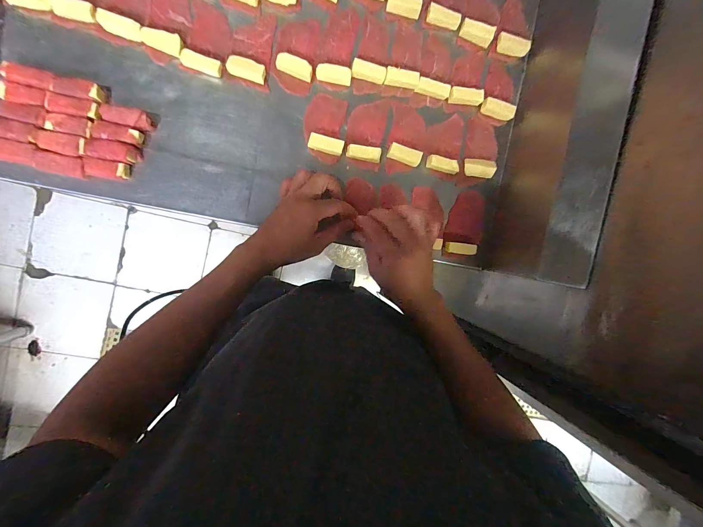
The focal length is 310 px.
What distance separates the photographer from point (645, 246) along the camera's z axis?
1.008ft

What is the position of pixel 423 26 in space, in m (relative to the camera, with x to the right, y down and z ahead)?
(0.106, -0.349, 0.454)

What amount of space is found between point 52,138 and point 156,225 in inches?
40.87

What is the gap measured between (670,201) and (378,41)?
1.312ft

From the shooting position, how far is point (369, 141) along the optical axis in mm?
457

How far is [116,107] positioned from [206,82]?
0.11m

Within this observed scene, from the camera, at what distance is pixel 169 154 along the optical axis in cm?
41.0

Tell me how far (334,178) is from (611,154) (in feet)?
1.07

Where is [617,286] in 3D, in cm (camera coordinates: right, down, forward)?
(28.5, 2.5, 33.1)

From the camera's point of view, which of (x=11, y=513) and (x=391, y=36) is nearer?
(x=11, y=513)

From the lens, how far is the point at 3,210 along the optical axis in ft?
3.81

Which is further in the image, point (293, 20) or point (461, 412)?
point (293, 20)

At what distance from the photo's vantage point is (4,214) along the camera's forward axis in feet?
3.82

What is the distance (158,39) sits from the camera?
0.39 metres

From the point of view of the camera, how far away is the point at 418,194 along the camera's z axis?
0.47 m

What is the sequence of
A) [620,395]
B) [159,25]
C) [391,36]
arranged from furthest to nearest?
[391,36], [159,25], [620,395]

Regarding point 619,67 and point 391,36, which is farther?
point 391,36

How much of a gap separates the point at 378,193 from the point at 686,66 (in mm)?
348

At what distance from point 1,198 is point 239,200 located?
1.38 metres

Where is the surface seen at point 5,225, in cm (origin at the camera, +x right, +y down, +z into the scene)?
(-130.6, -14.2, 116.7)

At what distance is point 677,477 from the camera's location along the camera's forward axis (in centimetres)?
26.5

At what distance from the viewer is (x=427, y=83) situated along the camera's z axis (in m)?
0.45

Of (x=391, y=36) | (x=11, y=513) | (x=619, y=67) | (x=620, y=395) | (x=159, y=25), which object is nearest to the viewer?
(x=11, y=513)
